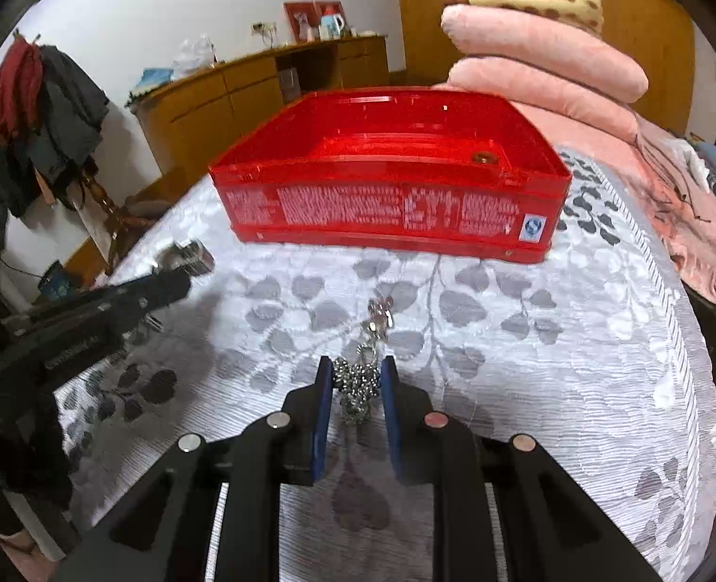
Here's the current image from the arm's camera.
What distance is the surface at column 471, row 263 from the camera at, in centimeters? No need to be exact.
about 18 centimetres
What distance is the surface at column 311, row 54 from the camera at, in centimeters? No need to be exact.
about 165 centimetres
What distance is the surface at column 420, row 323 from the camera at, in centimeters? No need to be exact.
about 16 centimetres
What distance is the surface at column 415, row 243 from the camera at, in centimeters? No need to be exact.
about 19 centimetres
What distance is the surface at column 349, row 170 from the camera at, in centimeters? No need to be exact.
about 16 centimetres
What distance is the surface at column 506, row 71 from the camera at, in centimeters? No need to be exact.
about 57 centimetres
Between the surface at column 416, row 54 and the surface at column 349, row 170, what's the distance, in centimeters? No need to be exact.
about 405 centimetres
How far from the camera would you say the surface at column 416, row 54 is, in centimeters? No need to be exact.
about 279 centimetres
